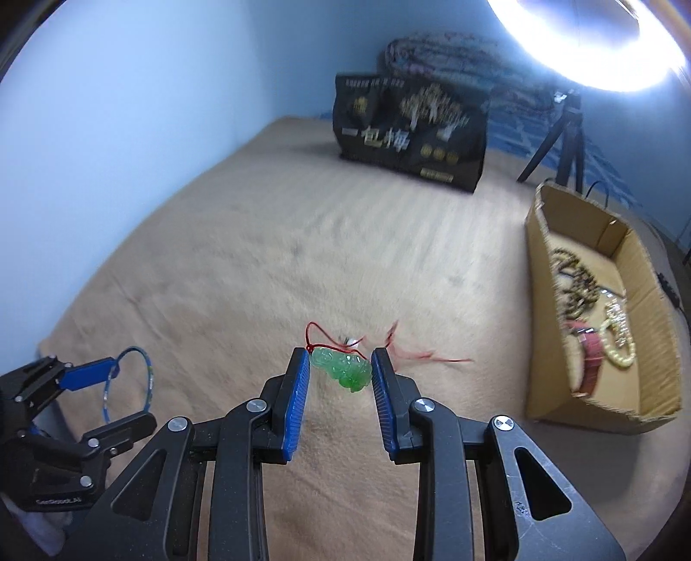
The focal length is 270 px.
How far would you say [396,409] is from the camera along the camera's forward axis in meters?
0.077

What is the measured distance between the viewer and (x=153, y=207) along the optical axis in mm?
391

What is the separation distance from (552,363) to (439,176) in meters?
0.287

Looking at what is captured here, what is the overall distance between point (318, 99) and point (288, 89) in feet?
0.452

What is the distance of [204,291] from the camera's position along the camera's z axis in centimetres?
25.5

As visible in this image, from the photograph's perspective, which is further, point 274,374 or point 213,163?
point 213,163

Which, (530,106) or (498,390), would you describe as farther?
(530,106)

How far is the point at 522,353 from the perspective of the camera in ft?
0.578

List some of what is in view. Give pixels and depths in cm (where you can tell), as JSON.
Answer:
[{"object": "red-strapped watch", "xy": [589, 360]}, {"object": "tan blanket", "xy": [258, 258], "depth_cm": 27.5}, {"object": "red cord", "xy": [317, 334]}, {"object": "black bag", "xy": [410, 133], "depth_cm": 31.7}, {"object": "cardboard box", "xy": [549, 311], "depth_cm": 15.3}, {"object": "green jade pendant", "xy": [343, 370], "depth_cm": 11.9}]

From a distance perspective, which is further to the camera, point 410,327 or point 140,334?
point 140,334

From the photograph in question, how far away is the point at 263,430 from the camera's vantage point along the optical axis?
71mm

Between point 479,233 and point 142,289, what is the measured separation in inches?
16.26

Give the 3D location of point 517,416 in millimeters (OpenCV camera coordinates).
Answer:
(131, 95, 147)

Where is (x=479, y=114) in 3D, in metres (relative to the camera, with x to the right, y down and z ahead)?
(0.175, -0.216, 0.247)

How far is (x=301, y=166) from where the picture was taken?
401 mm

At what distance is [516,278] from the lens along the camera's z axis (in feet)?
0.734

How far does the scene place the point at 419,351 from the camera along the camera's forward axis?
0.193 m

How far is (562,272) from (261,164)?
1.575ft
